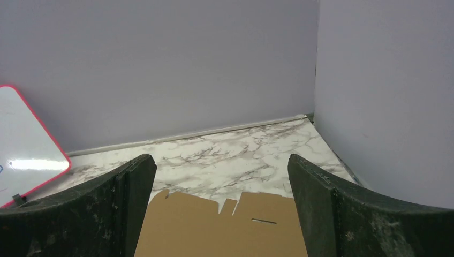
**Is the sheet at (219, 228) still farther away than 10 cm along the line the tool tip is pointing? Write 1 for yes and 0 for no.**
0

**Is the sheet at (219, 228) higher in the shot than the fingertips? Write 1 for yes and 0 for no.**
0

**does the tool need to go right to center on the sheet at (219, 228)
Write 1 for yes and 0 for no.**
0

